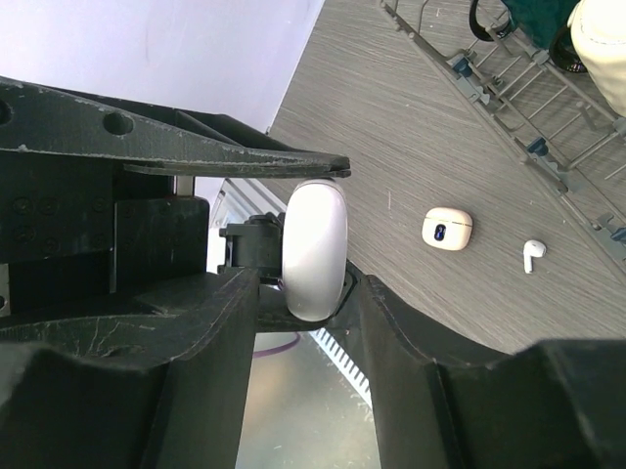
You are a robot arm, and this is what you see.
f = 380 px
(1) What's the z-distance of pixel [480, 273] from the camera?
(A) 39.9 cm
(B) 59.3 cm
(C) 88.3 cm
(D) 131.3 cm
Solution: A
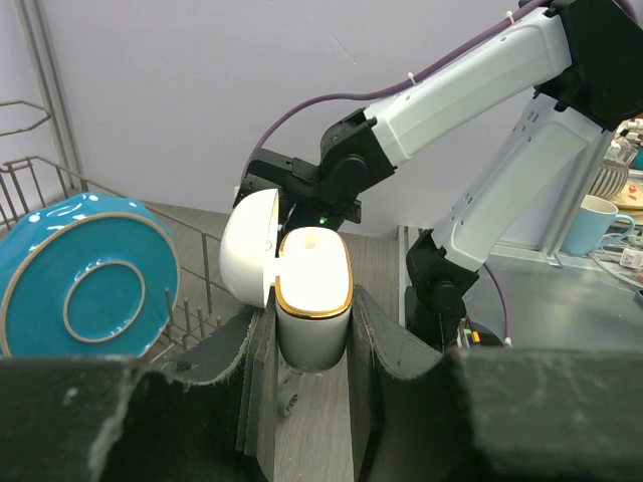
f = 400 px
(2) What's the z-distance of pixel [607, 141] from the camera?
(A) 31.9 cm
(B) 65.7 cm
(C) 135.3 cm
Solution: B
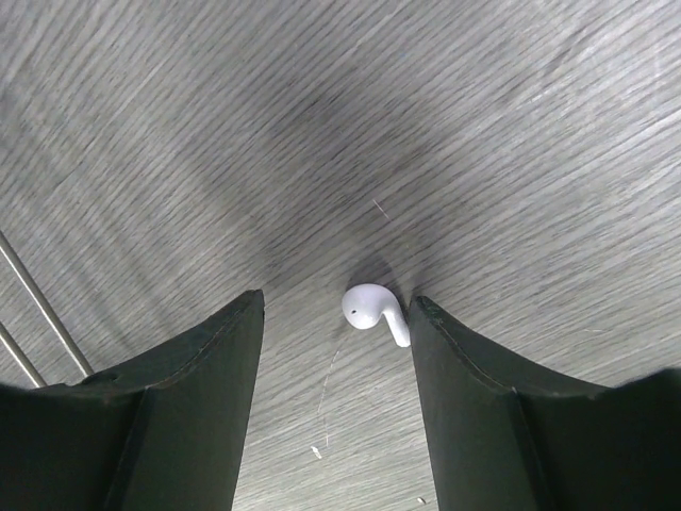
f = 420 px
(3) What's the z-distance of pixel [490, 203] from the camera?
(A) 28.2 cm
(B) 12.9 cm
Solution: B
